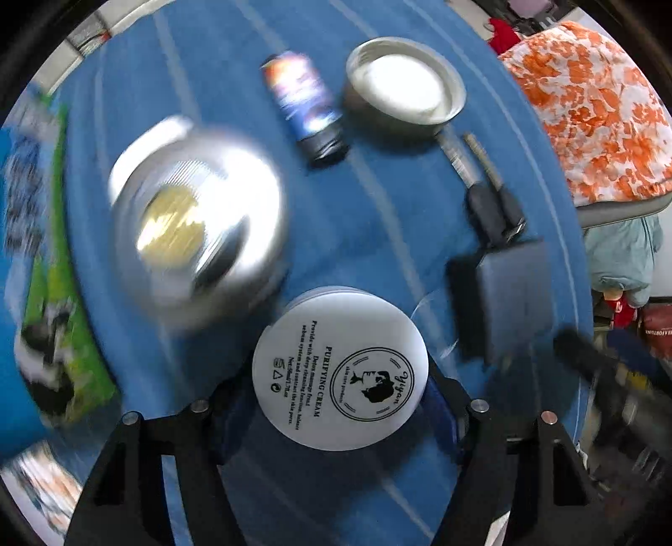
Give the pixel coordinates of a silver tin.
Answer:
(198, 223)

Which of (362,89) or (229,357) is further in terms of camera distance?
(229,357)

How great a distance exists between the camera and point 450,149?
0.14 m

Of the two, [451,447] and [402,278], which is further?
[402,278]

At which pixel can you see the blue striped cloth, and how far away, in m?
(378, 202), 0.137 m

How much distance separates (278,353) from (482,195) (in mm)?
144

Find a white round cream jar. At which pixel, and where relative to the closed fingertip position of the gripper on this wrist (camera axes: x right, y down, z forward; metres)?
[340, 374], offset (0.001, -0.003, -0.042)

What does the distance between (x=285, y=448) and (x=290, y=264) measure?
0.12 meters

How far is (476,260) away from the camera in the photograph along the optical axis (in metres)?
0.11

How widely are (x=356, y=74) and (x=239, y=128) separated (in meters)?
0.07

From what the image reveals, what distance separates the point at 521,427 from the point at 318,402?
0.07 meters

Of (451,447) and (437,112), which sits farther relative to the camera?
(437,112)

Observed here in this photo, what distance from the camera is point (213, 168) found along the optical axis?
8.1 cm

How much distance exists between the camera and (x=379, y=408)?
0.297 feet

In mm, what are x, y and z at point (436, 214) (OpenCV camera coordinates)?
(58, -42, 140)

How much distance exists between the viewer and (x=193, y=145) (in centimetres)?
7.8

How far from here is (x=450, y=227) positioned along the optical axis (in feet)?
0.47

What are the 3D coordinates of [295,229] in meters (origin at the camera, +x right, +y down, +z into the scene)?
(-0.023, -0.030, 0.133)

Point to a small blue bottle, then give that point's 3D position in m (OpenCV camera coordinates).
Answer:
(305, 105), at (-0.019, -0.103, 0.121)

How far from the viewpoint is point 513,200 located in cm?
12.6

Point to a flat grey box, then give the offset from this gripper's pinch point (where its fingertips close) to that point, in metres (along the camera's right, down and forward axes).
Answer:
(504, 298), offset (0.084, -0.028, -0.020)

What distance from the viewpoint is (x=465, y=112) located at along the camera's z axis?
0.451ft
